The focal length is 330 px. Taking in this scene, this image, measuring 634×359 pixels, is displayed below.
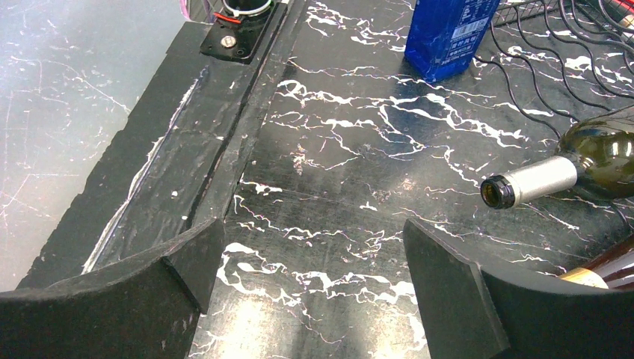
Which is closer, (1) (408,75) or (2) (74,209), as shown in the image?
(2) (74,209)

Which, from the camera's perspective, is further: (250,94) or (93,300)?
(250,94)

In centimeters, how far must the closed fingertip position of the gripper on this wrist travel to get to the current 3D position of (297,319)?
15.5

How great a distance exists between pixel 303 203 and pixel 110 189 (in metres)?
0.199

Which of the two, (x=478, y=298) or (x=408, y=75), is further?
(x=408, y=75)

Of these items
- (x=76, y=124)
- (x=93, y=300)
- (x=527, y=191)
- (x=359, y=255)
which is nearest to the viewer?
(x=93, y=300)

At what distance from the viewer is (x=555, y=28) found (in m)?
0.423

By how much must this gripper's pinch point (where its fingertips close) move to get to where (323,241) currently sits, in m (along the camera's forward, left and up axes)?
(0.151, -0.007, -0.036)

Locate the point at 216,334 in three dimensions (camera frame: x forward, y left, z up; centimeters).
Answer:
(26.6, 8.4, -12.6)

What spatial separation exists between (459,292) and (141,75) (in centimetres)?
43.5

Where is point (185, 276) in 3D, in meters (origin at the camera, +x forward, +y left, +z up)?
(0.105, 0.043, -0.030)

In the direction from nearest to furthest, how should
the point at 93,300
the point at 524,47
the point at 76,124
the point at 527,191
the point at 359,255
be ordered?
the point at 93,300, the point at 527,191, the point at 359,255, the point at 76,124, the point at 524,47

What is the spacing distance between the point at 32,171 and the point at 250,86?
0.250 m

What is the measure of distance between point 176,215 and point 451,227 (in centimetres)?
26.6

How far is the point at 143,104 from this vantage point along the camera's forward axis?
0.379 meters

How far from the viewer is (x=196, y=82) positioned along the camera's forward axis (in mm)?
393

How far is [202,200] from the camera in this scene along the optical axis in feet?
1.080

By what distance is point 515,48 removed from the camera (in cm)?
40.8

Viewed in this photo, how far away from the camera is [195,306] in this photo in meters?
0.114

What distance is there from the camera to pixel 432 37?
349mm

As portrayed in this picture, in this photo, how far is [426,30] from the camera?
354 millimetres

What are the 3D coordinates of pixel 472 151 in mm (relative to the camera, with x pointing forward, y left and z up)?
(341, -163, 33)

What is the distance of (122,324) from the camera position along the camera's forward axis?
0.236ft

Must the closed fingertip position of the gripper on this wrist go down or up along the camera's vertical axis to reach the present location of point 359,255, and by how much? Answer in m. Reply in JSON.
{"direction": "down", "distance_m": 0.047}

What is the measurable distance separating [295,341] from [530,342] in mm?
232

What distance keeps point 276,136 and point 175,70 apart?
16.6 centimetres

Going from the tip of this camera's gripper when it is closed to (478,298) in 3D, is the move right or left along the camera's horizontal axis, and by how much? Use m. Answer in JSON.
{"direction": "right", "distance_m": 0.042}
